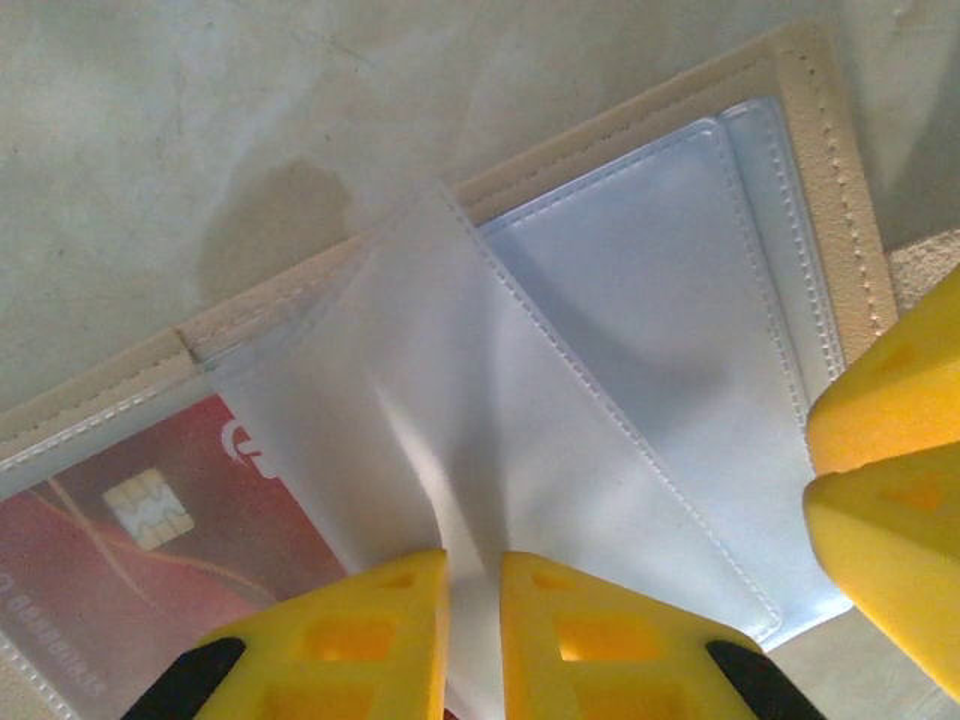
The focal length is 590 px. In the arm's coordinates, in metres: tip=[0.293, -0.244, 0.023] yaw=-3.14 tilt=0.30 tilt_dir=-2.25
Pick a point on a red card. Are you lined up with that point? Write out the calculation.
Red card: at (90, 570)
Going straight down, the gripper lands at: (473, 576)
Gap right in the image ~ -0.061 m
Gap up in the image ~ 0.001 m
Image right, in the arm's axes = (cos(yaw), sin(yaw)) = (cos(-3.14), sin(-3.14)) = (-1.000, -0.002)
Image up, in the arm's axes = (-sin(yaw), cos(yaw)) = (0.002, -1.000)
Move = gap right * image right + gap up * image up = -0.061 * (-1.000, -0.002) + 0.001 * (0.002, -1.000) = (0.061, -0.001) m
Goal = tip + move = (0.293, -0.244) + (0.061, -0.001) = (0.354, -0.245) m
Distance to move = sqrt(0.061**2 + (-0.001)**2) = 0.061 m
Lined up (within 0.02 m)? 0.061 >= 0.02, so no
